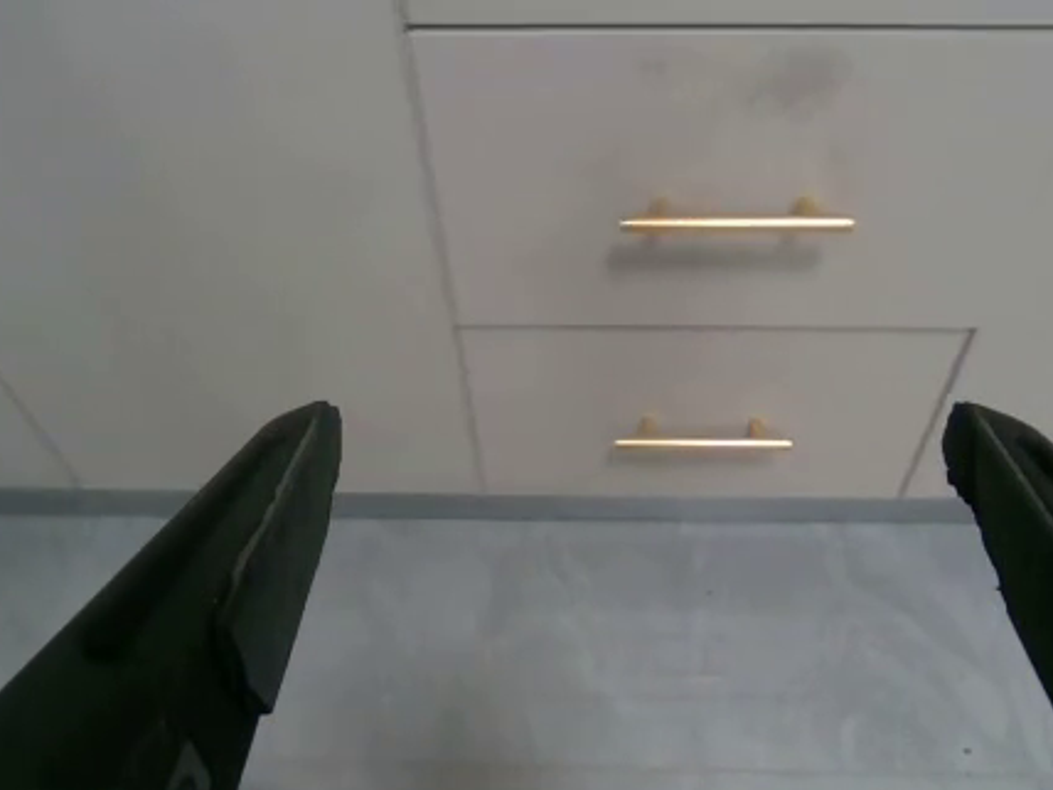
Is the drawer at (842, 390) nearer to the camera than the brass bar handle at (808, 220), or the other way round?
Out of the brass bar handle at (808, 220) and the drawer at (842, 390), closest to the camera is the brass bar handle.
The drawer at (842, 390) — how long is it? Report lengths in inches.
Measured along its longest side, the drawer at (842, 390) is about 15.2 inches.
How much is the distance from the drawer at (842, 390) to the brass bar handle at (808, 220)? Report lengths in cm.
The distance from the drawer at (842, 390) to the brass bar handle at (808, 220) is 18.0 centimetres.
